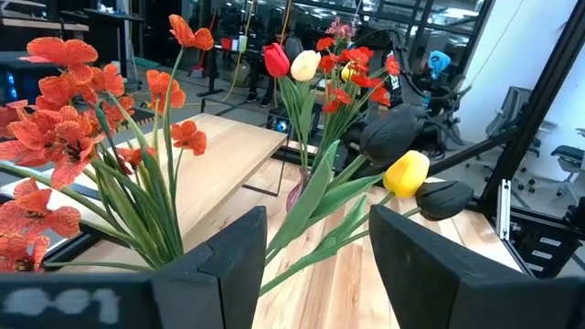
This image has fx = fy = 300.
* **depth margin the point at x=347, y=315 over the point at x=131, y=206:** 21.5 centimeters
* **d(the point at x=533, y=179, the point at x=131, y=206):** 496.4 centimeters
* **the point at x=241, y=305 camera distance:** 7.4 centimeters
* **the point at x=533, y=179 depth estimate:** 390.6 centimeters
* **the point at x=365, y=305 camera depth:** 43.9 centimeters
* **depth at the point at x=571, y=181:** 352.7 centimeters
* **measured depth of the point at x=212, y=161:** 44.6 centimeters
